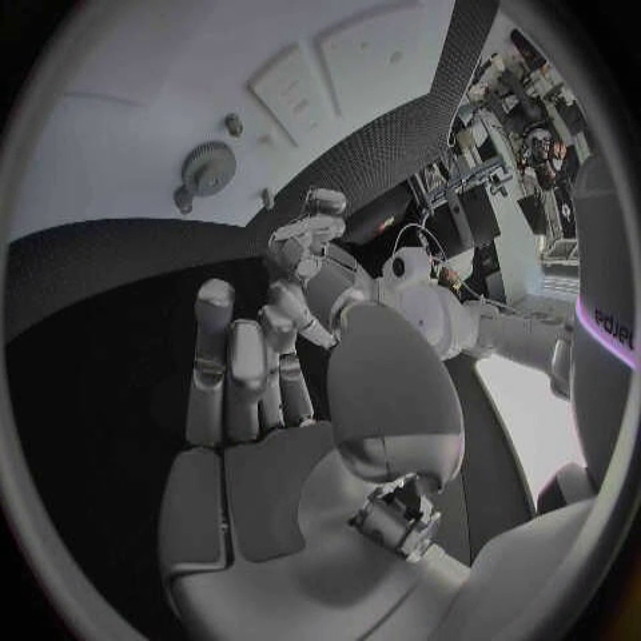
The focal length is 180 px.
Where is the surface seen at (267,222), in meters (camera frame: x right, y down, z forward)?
(-0.107, -0.174, 0.372)

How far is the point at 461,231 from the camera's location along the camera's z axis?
0.872 m

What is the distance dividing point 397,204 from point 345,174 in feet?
3.643

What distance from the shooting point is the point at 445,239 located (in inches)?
38.72

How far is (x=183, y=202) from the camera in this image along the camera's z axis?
6.01 inches

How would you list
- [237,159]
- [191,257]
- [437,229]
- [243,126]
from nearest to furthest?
[243,126], [237,159], [191,257], [437,229]

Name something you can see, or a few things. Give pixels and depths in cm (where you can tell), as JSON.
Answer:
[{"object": "grey gear", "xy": [210, 166], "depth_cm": 13.8}, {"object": "board", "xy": [120, 148]}, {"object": "small peg", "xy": [234, 123]}]

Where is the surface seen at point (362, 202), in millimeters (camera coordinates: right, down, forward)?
(166, -333, 574)

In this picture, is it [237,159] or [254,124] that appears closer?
[254,124]

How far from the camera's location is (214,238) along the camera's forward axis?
0.966 ft

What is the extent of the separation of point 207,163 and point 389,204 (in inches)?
54.44

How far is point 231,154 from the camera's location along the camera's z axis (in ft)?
0.483

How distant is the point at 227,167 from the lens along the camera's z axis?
0.154 metres

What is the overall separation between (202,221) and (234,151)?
0.369 ft

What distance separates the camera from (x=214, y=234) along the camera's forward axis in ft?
0.933

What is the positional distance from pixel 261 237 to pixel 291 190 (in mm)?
150

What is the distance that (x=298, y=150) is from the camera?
0.692 feet

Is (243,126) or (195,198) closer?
(243,126)
